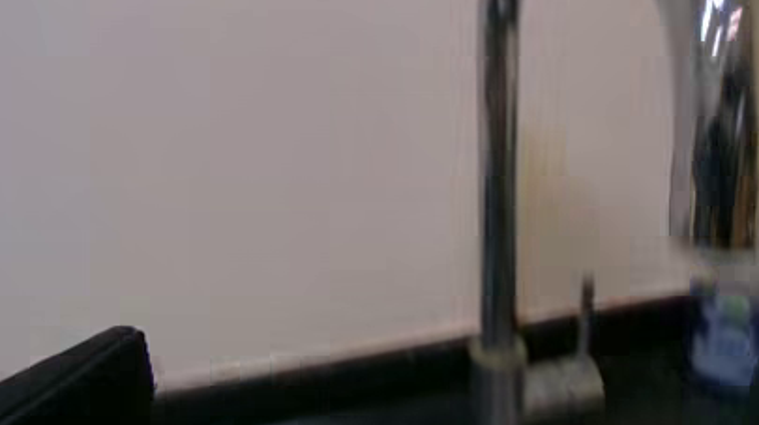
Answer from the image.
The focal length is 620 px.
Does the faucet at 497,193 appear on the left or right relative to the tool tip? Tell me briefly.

Going by the photo, right.

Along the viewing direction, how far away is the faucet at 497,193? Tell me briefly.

Around 38.0 cm.

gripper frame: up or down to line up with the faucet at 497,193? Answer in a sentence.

Shift down.

